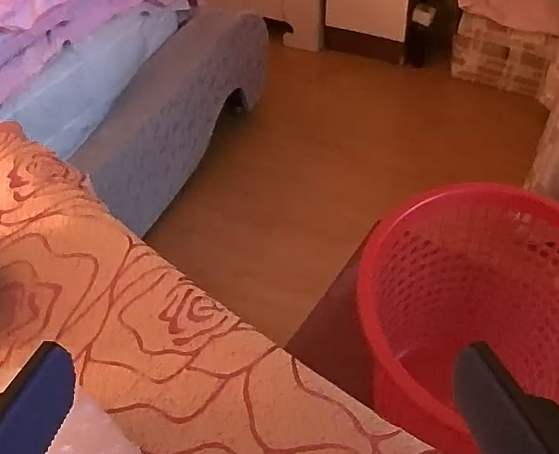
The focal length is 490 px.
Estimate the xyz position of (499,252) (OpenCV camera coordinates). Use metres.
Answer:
(0.180, 0.021, 0.376)

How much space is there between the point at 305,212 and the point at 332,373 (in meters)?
0.679

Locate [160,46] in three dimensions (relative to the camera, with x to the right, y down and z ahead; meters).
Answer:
(-0.274, -0.418, 1.071)

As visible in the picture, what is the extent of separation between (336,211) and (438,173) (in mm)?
293

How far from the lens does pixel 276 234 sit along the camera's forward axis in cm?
107.2

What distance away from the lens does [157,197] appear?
104.6 cm

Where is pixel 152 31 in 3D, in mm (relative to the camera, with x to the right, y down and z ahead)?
(-285, -442, 1031)

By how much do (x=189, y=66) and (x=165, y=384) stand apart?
3.044ft

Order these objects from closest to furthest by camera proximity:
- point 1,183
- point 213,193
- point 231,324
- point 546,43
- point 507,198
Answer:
point 231,324, point 1,183, point 507,198, point 213,193, point 546,43

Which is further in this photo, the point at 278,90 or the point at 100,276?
the point at 278,90

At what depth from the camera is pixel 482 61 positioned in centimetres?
142.7

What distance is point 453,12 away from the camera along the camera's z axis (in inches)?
56.57

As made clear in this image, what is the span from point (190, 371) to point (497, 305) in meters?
0.302

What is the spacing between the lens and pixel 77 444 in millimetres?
137

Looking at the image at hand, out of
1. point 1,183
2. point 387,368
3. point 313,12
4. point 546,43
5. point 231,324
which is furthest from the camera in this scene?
point 313,12

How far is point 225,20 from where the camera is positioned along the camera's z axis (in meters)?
1.144

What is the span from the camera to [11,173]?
0.312 m

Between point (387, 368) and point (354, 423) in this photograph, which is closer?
point (354, 423)

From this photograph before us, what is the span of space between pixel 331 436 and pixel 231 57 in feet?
3.561

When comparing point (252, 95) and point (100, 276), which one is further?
point (252, 95)

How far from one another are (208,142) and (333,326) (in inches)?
35.17

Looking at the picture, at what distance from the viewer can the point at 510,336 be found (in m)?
0.408

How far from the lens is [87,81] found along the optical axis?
34.03 inches
